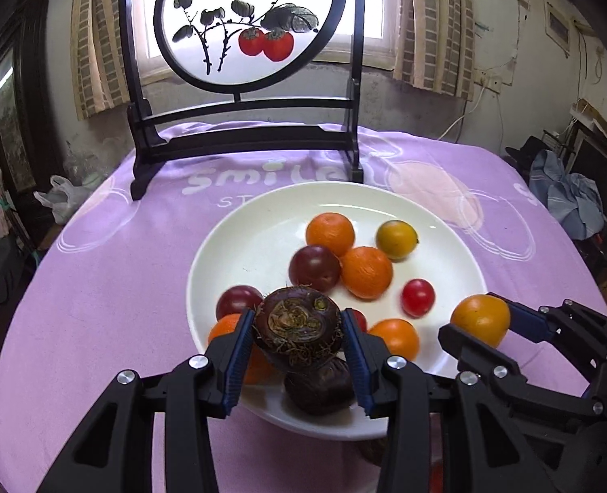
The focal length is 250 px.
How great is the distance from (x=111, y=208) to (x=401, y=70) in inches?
36.44

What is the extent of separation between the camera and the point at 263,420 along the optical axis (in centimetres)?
13.7

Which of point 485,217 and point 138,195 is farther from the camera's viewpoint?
point 138,195

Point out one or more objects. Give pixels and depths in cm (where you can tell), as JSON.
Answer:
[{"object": "round persimmon painting", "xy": [243, 36]}, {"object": "white plate", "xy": [235, 229], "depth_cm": 23.8}, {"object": "purple printed cloth", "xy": [98, 271], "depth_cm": 21.3}]

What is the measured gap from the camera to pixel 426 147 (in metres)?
0.428

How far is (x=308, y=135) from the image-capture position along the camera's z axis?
0.355 metres

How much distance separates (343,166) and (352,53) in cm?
17.8

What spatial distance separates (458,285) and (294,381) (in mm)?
171

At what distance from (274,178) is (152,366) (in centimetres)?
27.3

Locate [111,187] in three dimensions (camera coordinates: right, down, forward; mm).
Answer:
(-333, -106, 329)

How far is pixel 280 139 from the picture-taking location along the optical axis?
1.178ft

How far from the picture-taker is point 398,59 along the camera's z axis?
634mm

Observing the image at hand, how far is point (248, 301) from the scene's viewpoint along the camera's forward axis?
161 millimetres

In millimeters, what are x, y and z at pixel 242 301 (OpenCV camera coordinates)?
(-41, 37, 160)

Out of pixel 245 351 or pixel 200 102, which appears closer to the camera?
pixel 245 351

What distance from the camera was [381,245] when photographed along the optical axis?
0.223 meters

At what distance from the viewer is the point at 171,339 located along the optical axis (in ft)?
0.568
